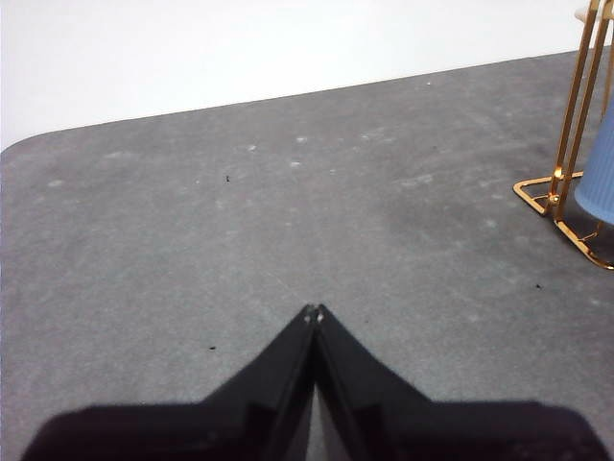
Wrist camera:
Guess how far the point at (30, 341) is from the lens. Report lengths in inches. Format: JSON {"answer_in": 11.9}
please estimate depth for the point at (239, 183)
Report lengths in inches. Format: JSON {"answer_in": 18.2}
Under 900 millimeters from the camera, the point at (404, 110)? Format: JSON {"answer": true}
